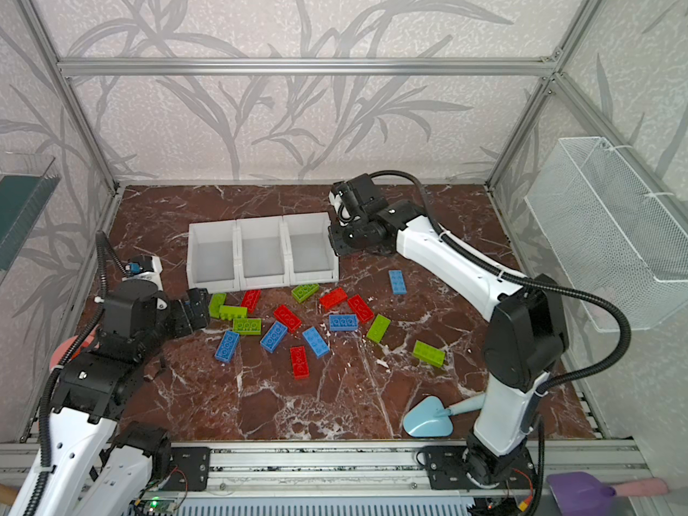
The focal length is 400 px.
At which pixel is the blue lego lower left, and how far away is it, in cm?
(227, 348), 88.3 cm
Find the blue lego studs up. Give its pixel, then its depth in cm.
(317, 344), 89.3 cm
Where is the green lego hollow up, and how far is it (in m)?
(241, 327), 0.919 m
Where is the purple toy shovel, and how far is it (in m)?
(579, 497), 0.714 m
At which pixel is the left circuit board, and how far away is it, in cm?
(135, 508), 71.1 cm
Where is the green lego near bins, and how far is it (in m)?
(303, 292), 0.973 m
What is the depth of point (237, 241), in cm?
99.6
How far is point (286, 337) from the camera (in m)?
0.915
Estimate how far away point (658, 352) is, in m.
0.729
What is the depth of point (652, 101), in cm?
74.3
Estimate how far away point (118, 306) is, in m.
0.512
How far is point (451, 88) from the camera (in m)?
1.042
